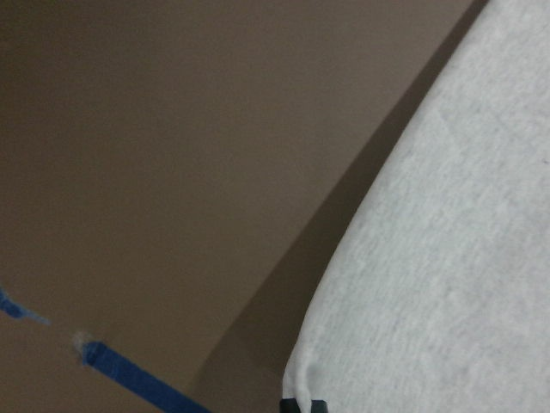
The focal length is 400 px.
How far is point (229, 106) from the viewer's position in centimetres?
19.8

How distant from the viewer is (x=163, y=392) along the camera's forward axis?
0.192 m

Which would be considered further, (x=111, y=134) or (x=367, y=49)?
(x=367, y=49)

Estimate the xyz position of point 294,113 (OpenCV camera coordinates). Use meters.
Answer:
(0.010, -0.049, 0.206)

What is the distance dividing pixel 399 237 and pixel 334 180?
44mm

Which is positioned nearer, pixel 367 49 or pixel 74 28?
pixel 74 28

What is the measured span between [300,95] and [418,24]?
79mm

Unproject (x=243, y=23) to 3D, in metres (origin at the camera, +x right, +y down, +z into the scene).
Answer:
(-0.016, -0.092, 0.199)

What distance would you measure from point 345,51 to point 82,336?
19.2cm

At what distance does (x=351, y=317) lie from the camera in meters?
0.185

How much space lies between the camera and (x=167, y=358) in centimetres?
19.3

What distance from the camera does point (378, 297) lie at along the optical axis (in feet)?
0.620

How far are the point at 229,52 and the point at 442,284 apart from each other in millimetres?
155

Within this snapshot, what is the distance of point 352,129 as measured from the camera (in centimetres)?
21.3

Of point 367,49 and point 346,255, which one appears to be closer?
point 346,255

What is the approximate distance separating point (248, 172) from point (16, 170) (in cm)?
10.5

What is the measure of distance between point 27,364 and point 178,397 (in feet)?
0.230

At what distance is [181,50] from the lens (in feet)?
0.631

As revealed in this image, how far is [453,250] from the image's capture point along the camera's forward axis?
20.0cm

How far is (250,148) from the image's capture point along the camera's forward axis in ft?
0.659

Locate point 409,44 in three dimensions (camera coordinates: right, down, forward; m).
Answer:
(0.073, -0.090, 0.219)
